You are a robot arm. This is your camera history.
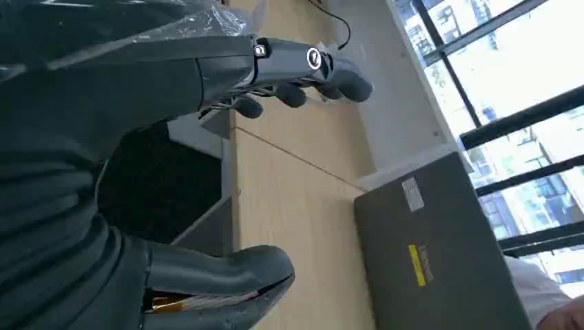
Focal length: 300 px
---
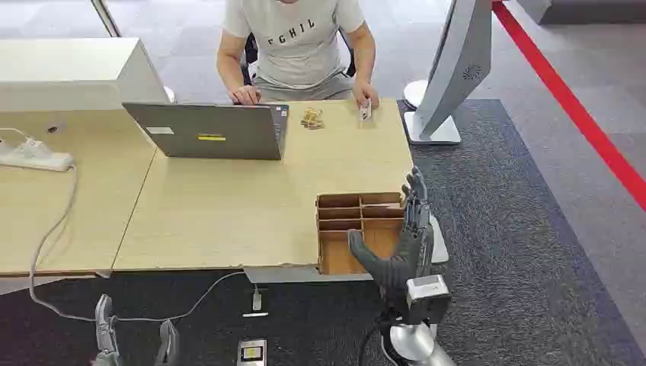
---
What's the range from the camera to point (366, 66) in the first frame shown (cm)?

99.5 centimetres from the camera.

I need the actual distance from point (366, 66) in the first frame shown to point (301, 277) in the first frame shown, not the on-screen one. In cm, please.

78.6 centimetres

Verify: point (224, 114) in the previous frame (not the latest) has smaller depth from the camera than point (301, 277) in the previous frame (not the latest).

Nope.

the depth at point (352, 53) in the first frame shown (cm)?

I'd estimate 103.6 centimetres.

